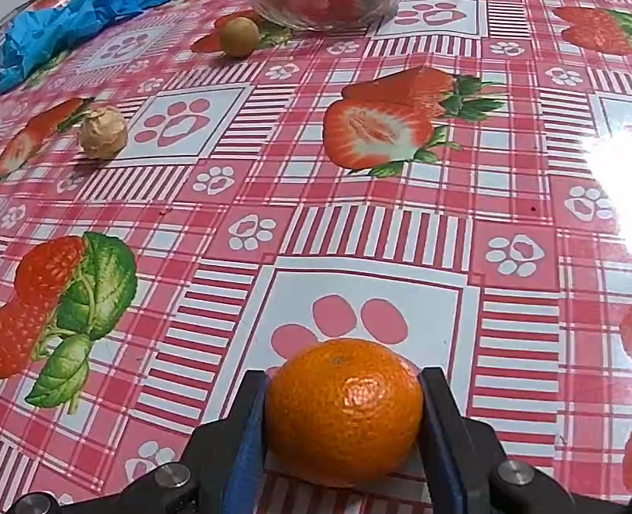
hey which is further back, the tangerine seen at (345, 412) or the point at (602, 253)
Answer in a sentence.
The point at (602, 253) is deeper.
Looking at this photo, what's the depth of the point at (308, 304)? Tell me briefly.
Depth: 0.15 m.
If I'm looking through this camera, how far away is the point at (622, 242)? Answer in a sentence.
I'd estimate 0.14 m.
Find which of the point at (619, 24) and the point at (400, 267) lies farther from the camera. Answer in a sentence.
I'd go with the point at (619, 24).
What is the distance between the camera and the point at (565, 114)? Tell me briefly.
0.19 m.
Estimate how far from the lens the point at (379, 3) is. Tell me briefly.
0.27 m.
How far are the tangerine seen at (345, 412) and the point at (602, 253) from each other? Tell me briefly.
~0.11 m
